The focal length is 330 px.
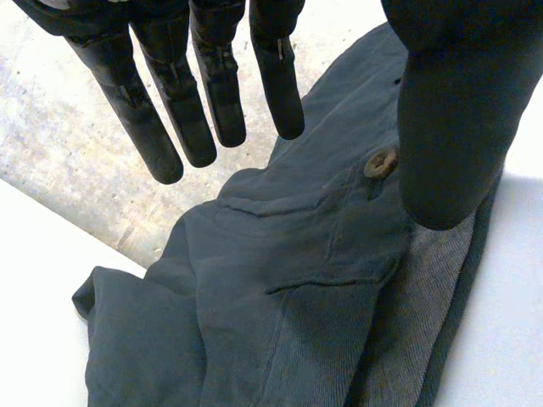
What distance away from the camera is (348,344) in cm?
10.8

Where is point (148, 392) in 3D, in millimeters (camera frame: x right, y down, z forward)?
(-56, 85, 151)

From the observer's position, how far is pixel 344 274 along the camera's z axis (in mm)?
124

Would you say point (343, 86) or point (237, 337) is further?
point (343, 86)

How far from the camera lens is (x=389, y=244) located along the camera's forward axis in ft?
0.42

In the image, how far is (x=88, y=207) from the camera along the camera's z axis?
42.4 cm

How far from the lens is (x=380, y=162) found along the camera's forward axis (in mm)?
160

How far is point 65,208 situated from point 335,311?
1.365ft

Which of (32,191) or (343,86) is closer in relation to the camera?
(343,86)

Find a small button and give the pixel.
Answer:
(379, 164)

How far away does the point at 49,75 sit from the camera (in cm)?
40.3

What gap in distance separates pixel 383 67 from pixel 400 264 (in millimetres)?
187

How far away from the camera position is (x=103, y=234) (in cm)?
42.9

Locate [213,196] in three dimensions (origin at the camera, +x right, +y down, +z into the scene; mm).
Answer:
(-79, -14, 447)

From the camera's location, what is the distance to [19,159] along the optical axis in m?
0.41

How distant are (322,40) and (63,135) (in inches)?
14.21

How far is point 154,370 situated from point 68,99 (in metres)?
0.38

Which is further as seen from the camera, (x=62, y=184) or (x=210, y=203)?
(x=62, y=184)
